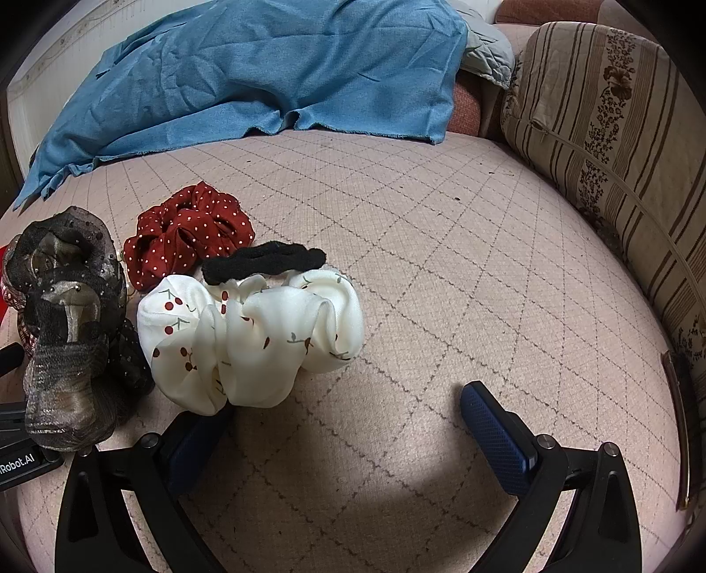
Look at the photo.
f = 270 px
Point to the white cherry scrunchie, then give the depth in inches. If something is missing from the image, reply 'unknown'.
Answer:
(247, 339), 3 inches
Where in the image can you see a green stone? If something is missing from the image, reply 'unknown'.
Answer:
unknown
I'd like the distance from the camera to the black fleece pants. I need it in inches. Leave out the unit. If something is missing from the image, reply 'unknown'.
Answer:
unknown
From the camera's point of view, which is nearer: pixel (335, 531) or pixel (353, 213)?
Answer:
pixel (335, 531)
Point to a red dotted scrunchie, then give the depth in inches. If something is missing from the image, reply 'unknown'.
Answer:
(190, 229), 5 inches
